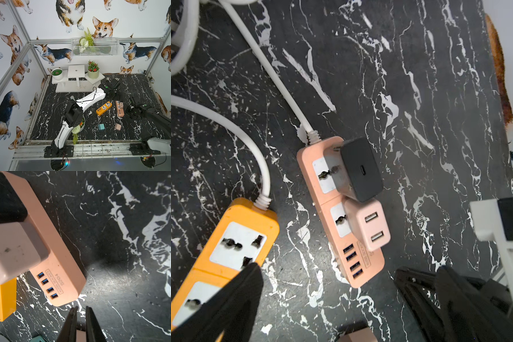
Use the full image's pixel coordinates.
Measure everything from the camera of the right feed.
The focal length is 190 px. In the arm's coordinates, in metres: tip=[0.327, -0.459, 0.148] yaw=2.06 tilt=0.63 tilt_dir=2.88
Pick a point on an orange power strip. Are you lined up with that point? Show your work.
Orange power strip: pixel (237, 242)
Where the gripper would land if lowered straight down: (298, 214)
Gap right in the image ≈ -0.058 m
Gap up in the image ≈ -0.010 m
Image right, in the arm's axes = (cos(yaw), sin(yaw)) = (cos(2.06), sin(2.06)) = (-0.470, 0.883)
Image up, in the arm's axes = (-sin(yaw), cos(yaw)) = (-0.883, -0.470)
Move = gap right * image right + gap up * image up = -0.058 * (-0.470, 0.883) + (-0.010) * (-0.883, -0.470) = (0.036, -0.047) m
Goal = tip + move = (0.327, -0.459) + (0.036, -0.047) = (0.363, -0.506) m
Distance to move = sqrt(0.036^2 + (-0.047)^2) = 0.059 m
Lined up (within 0.02 m)? 0.059 >= 0.02, so no
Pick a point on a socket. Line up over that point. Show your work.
Socket: pixel (364, 272)
Where the gripper would land if lowered straight down: (298, 214)
Gap right in the image ≈ 0.066 m
Gap up in the image ≈ -0.065 m
Image right, in the arm's axes = (cos(yaw), sin(yaw)) = (cos(2.06), sin(2.06)) = (-0.470, 0.883)
Image up, in the arm's axes = (-sin(yaw), cos(yaw)) = (-0.883, -0.470)
Move = gap right * image right + gap up * image up = 0.066 * (-0.470, 0.883) + (-0.065) * (-0.883, -0.470) = (0.026, 0.089) m
Goal = tip + move = (0.327, -0.459) + (0.026, 0.089) = (0.353, -0.370) m
Distance to move = sqrt(0.026^2 + 0.089^2) = 0.093 m
Already lined up (within 0.02 m)? 0.093 >= 0.02, so no
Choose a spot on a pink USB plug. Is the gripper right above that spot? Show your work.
Pink USB plug: pixel (369, 225)
Where the gripper would land if lowered straight down: (298, 214)
Gap right in the image ≈ 0.045 m
Gap up in the image ≈ 0.002 m
Image right, in the arm's axes = (cos(yaw), sin(yaw)) = (cos(2.06), sin(2.06)) = (-0.470, 0.883)
Image up, in the arm's axes = (-sin(yaw), cos(yaw)) = (-0.883, -0.470)
Move = gap right * image right + gap up * image up = 0.045 * (-0.470, 0.883) + 0.002 * (-0.883, -0.470) = (-0.023, 0.039) m
Goal = tip + move = (0.327, -0.459) + (-0.023, 0.039) = (0.304, -0.420) m
Distance to move = sqrt((-0.023)^2 + 0.039^2) = 0.045 m
Lined up (within 0.02 m)? 0.045 >= 0.02, so no
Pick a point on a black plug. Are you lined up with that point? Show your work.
Black plug: pixel (361, 168)
Where the gripper would land if lowered straight down: (298, 214)
Gap right in the image ≈ 0.036 m
Gap up in the image ≈ 0.049 m
Image right, in the arm's axes = (cos(yaw), sin(yaw)) = (cos(2.06), sin(2.06)) = (-0.470, 0.883)
Image up, in the arm's axes = (-sin(yaw), cos(yaw)) = (-0.883, -0.470)
Move = gap right * image right + gap up * image up = 0.036 * (-0.470, 0.883) + 0.049 * (-0.883, -0.470) = (-0.060, 0.009) m
Goal = tip + move = (0.327, -0.459) + (-0.060, 0.009) = (0.267, -0.450) m
Distance to move = sqrt((-0.060)^2 + 0.009^2) = 0.061 m
Lined up (within 0.02 m)? 0.061 >= 0.02, so no
